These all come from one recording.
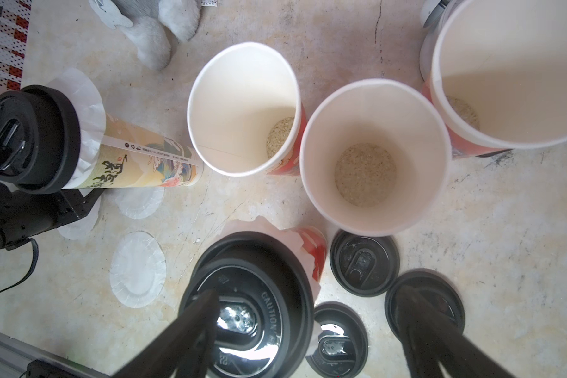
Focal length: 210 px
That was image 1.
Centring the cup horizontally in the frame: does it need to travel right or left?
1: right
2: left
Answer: 2
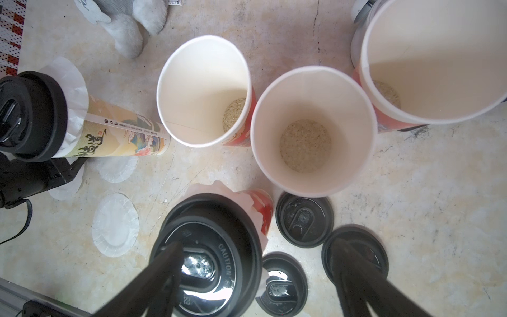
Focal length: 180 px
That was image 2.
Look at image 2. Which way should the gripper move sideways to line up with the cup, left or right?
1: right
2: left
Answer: 1
